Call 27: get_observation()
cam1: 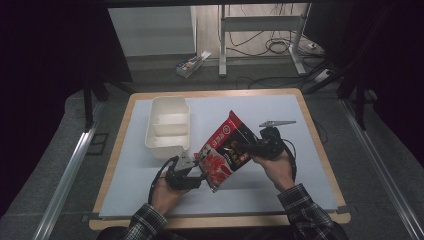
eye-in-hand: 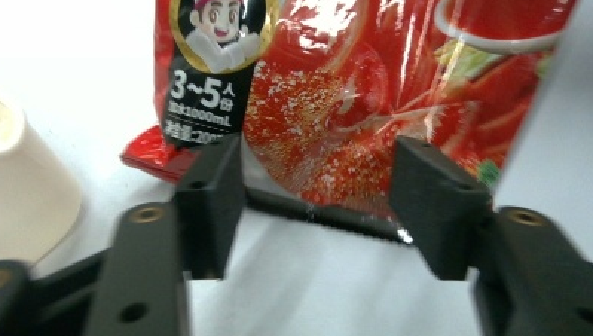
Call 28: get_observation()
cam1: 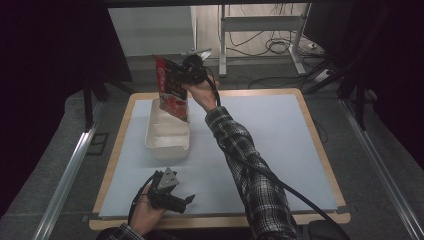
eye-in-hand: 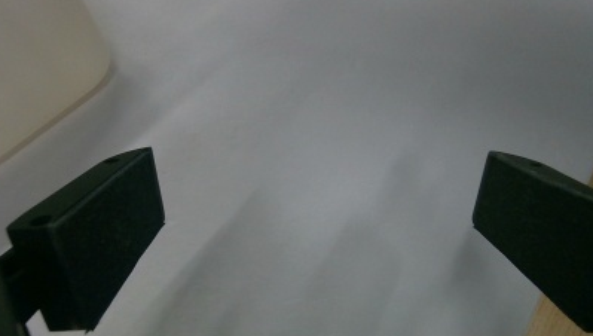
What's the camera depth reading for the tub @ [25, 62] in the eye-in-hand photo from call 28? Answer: Around 119 mm.
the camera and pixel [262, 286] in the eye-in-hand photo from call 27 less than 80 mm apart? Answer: No.
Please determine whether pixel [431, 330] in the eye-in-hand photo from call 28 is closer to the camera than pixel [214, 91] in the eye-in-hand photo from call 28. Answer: Yes.
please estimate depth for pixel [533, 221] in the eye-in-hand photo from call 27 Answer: The depth is 67 mm.
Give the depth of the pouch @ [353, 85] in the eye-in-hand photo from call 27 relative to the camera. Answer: Looks like 119 mm.
